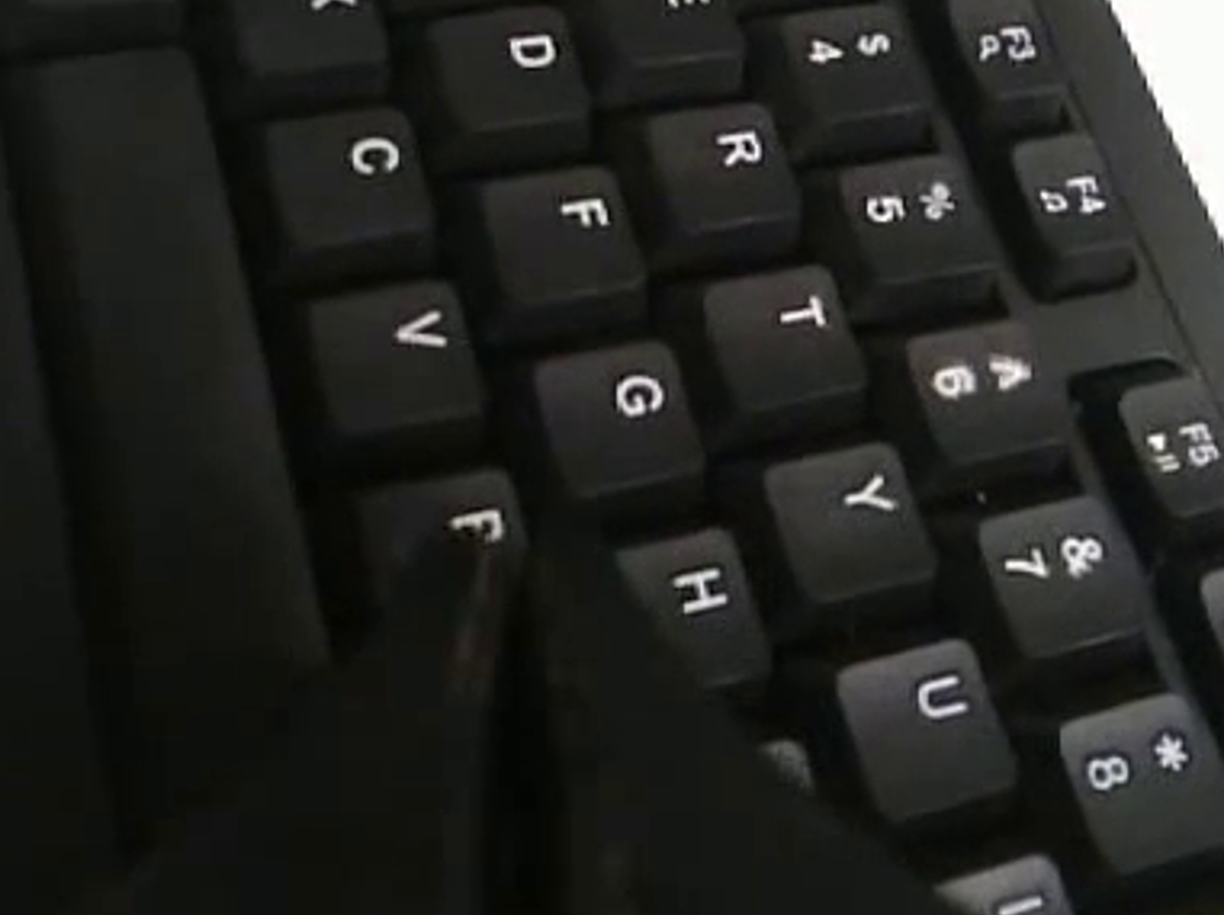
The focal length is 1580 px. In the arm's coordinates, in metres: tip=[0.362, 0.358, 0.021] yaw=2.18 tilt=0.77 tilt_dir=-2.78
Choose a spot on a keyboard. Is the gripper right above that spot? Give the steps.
Keyboard: pixel (528, 59)
Spot straight below the gripper: (471, 748)
Offset right in the picture ≈ 0.006 m
Offset up in the picture ≈ 0.068 m
Picture right, in the arm's axes = (cos(yaw), sin(yaw)) = (cos(2.18), sin(2.18)) = (-0.572, 0.820)
Picture up, in the arm's axes = (-sin(yaw), cos(yaw)) = (-0.820, -0.572)
Move = offset right × picture right + offset up × picture up = 0.006 × (-0.572, 0.820) + 0.068 × (-0.820, -0.572) = (-0.059, -0.034) m
Target = tip + move = (0.362, 0.358) + (-0.059, -0.034) = (0.303, 0.324) m
Distance to move = √((-0.059)² + (-0.034)²) = 0.068 m
Lined up (within 0.02 m)? 0.068 ≥ 0.02, so no
